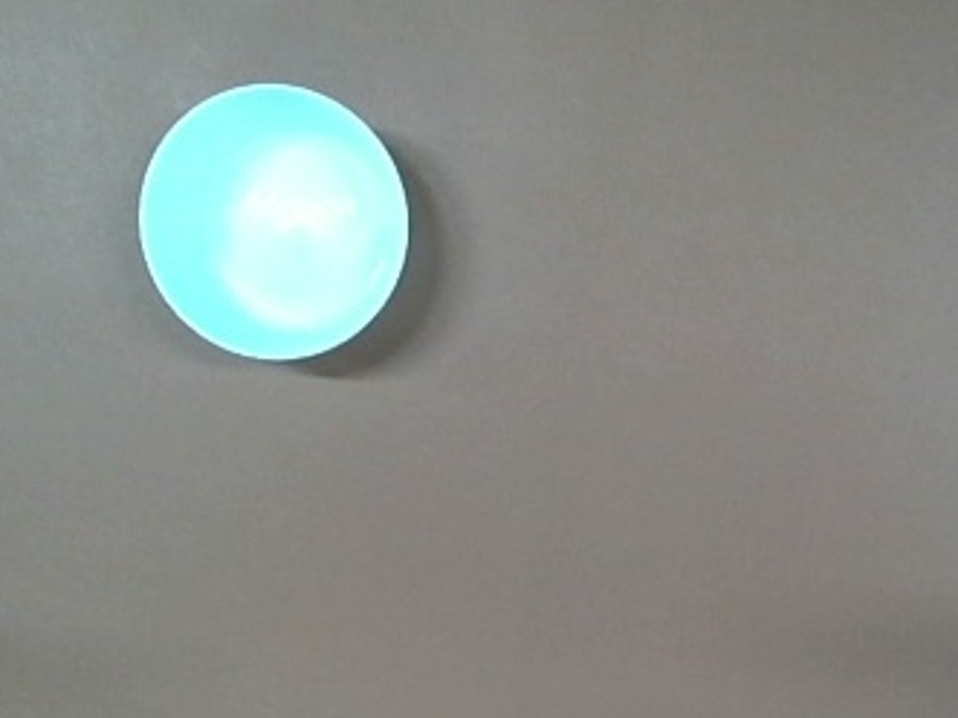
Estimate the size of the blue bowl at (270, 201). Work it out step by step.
Physical size ≈ 12.1 cm
Opposite edges: (273, 85), (273, 357)
Apparent size = 357 - 85 = 272 px
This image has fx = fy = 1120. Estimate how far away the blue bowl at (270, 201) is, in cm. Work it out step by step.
Depth = focal length * physical size / apparent size = 1120 * 12.1 / 272 = 49.8 cm
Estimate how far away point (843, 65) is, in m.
0.523
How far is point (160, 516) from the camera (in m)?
0.559
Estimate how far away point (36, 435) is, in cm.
55.5
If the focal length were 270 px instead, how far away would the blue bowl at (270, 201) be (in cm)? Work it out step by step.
Depth = focal length * physical size / apparent size = 270 * 12.1 / 272 = 12.0 cm
